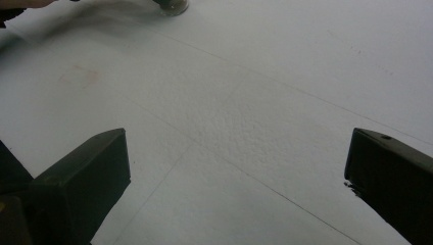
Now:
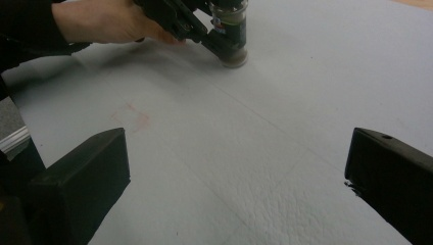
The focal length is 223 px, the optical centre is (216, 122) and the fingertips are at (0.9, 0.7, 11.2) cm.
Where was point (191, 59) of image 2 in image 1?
[134, 14]
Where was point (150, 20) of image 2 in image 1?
out of view
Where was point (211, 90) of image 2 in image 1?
[157, 38]
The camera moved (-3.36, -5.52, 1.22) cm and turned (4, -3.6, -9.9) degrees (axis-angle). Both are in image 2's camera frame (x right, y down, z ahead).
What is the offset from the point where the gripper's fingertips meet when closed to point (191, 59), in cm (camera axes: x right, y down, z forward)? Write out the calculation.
Same point in image 1: (134, 14)
Lens distortion: small
Corrected for the turn = (134, 14) rotated by (-4, 3.6, 9.9) degrees = (169, 24)
Disparity in y = 24 - 59 = -35 px
Pixels from centre = 24 - 122 = -98 px
Depth = (focal length × move down - pixels from centre × move ahead) / disparity = (223 × (-5.52) - (-98) × 1.22) / (-35) = (-1230.96 - (-119.56)) / (-35) = -1111.4 / (-35) = 31.8 cm
Right of the camera = (x - centre x) × depth / focal length = (191 - 216) × 31.8 / 223 = -3.6 cm
Down from the camera = (y - centre y) × depth / focal length = (59 - 122) × 31.8 / 223 = -9.0 cm
From the fingertips = (right, down, depth) - fingertips = (-3.6, -9.0, 31.8) - (0.9, 0.7, 11.2) = (-4.5, -9.7, 20.6) cm
If I closed now, would that point be between the fingertips? no
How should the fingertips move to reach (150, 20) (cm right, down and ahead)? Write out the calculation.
Same point in image 1: out of view, so can't triangulate
Estimated depth ≈ 25.1 cm
Right of the camera = (x - centre x) × depth / focal length = (150 - 216) × 25.1 / 223 = -7.4 cm
Down from the camera = (y - centre y) × depth / focal length = (20 - 122) × 25.1 / 223 = -11.5 cm
From the fingertips = (right, down, depth) - fingertips = (-7.4, -11.5, 25.1) - (0.9, 0.7, 11.2) = (-8.3, -12.2, 13.9) cm
If I closed now, would that point be between the fingertips? no
